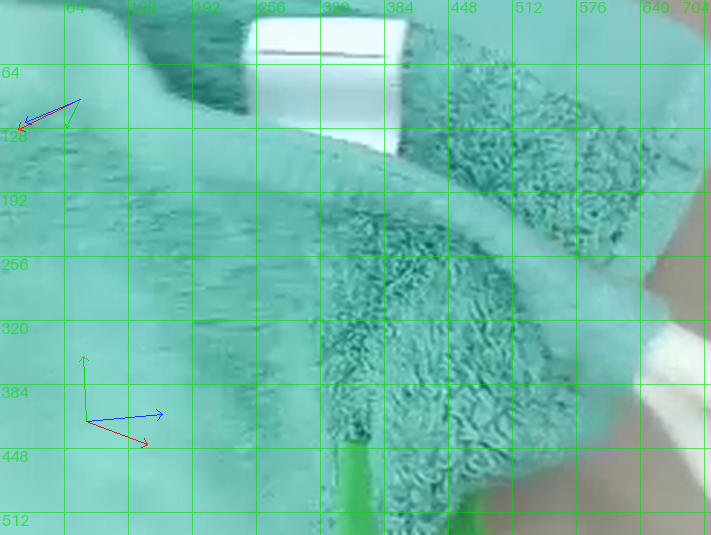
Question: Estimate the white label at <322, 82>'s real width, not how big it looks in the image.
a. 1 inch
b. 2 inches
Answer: a.

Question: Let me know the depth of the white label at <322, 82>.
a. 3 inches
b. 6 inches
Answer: b.

